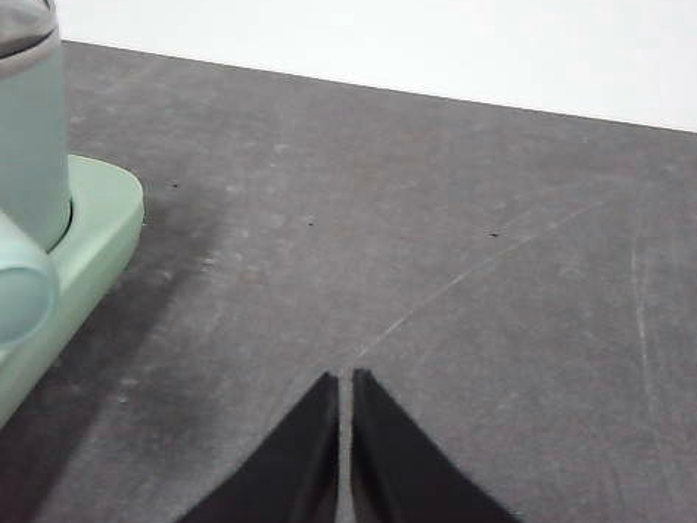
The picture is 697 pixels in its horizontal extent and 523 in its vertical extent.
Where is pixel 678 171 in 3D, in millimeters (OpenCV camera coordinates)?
(300, -82, 608)

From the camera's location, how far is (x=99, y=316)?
339mm

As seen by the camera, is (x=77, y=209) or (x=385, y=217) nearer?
(x=77, y=209)

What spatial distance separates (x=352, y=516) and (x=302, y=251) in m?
0.19

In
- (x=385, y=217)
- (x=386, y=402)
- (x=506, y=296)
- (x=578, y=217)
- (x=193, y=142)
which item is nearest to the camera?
(x=386, y=402)

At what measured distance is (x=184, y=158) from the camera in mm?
509

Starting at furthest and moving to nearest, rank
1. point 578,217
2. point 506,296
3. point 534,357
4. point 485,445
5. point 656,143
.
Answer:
point 656,143, point 578,217, point 506,296, point 534,357, point 485,445

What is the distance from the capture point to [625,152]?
0.63m

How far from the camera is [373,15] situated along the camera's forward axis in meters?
0.68

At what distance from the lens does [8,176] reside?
0.797ft

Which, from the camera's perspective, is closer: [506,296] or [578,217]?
[506,296]

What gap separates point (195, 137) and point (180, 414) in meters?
0.31

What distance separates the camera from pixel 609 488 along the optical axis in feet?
0.94

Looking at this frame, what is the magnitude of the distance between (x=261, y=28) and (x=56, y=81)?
477mm

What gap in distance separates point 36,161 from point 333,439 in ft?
0.67

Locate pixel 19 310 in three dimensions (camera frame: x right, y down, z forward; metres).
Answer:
(-0.084, 0.012, 0.170)

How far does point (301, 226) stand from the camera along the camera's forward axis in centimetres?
44.4

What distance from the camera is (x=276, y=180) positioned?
1.626 feet

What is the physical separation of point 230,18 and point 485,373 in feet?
1.70

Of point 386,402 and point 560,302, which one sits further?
point 560,302

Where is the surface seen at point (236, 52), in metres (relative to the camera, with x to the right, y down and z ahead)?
(-0.123, -0.230, 0.719)

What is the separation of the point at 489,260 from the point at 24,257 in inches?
12.58

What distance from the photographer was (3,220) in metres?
0.18
